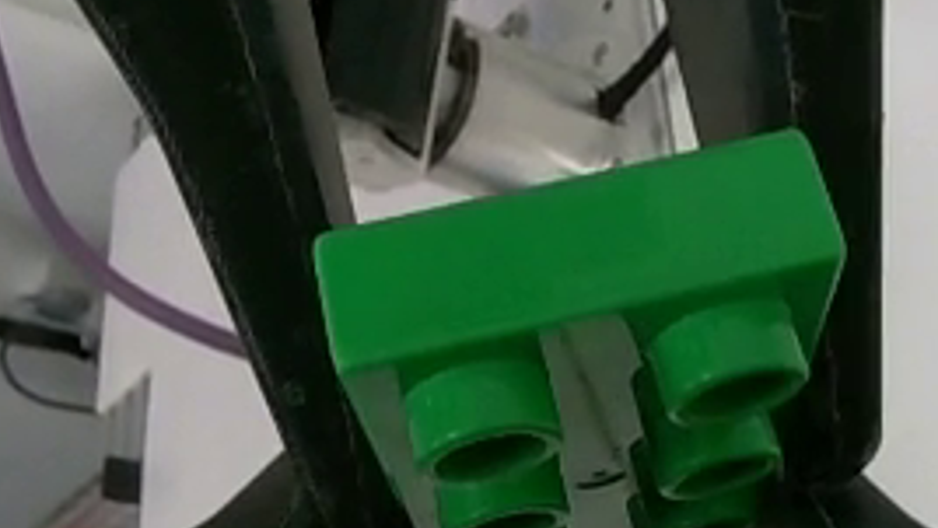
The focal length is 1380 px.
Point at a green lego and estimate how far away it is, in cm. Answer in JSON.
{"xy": [572, 354], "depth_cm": 8.6}
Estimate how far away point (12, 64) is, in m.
1.09
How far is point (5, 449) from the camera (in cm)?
159.8
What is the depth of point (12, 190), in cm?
123.3
